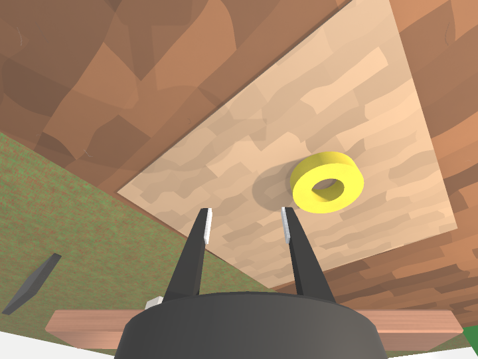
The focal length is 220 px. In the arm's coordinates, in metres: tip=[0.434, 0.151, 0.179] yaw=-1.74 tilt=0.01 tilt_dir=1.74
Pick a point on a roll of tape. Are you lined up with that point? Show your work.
Roll of tape: at (324, 170)
Where the gripper would land: (245, 117)
Gap right in the picture: about 0.072 m
Gap up in the picture: about -0.045 m
Picture right, in the arm's axes = (cos(yaw), sin(yaw)) = (cos(-1.74), sin(-1.74)) = (-0.168, -0.986)
Picture up, in the arm's axes = (-sin(yaw), cos(yaw)) = (0.986, -0.168)
Move = gap right * picture right + gap up * picture up = 0.072 * (-0.168, -0.986) + (-0.045) * (0.986, -0.168) = (-0.056, -0.063) m
New position = tip + move = (0.434, 0.151) + (-0.056, -0.063) = (0.378, 0.088) m
Length of the move = sqrt((-0.056)^2 + (-0.063)^2) = 0.084 m
Lined up (within 0.02 m)? 0.084 >= 0.02, so no
